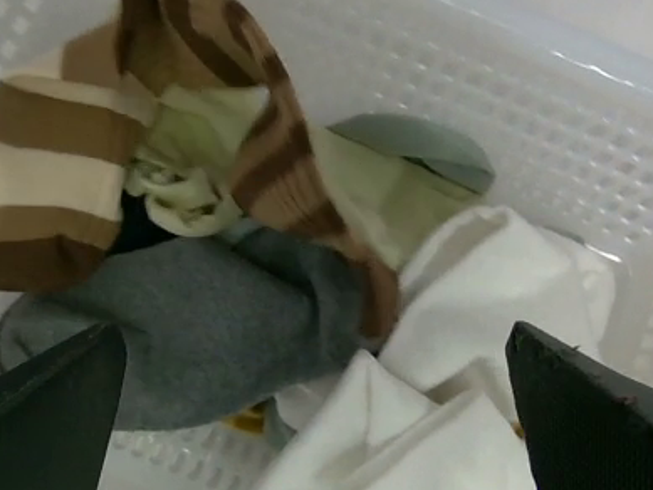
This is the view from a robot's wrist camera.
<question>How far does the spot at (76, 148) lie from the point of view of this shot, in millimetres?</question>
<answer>260 mm</answer>
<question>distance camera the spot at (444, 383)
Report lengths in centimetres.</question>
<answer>25.0 cm</answer>
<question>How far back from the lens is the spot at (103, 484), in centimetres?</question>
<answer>30.1 cm</answer>
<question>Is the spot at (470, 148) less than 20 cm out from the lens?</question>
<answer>no</answer>
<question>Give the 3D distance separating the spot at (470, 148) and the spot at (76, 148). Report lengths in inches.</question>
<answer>6.5 in</answer>
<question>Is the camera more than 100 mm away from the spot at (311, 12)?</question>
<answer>yes</answer>
